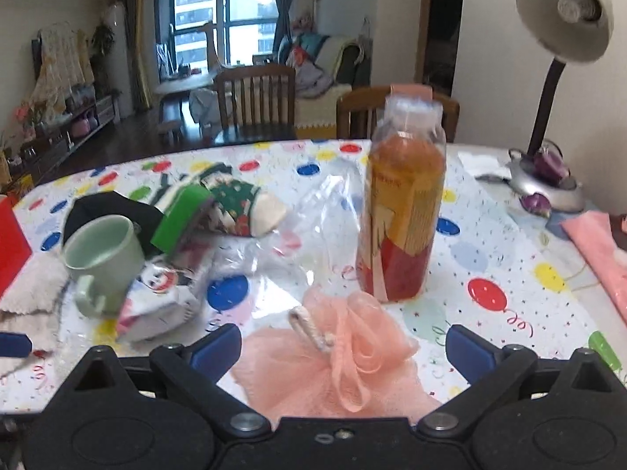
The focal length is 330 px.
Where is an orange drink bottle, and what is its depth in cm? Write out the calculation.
Pixel: (405, 211)
Opposite edges: (364, 191), (441, 200)
Apparent span = sqrt((441 - 364)^2 + (200 - 191)^2) = 78 px
Actual span: about 6.4 cm
Depth = focal length * actual span / apparent span = 330 * 6.4 / 78 = 27.1 cm
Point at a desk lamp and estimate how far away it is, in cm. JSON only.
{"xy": [551, 83], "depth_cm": 45.0}
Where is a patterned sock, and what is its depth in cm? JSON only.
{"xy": [238, 206], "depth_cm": 37.3}
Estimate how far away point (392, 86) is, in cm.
98.6
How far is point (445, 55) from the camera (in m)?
3.955
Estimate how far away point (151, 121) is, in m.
3.248
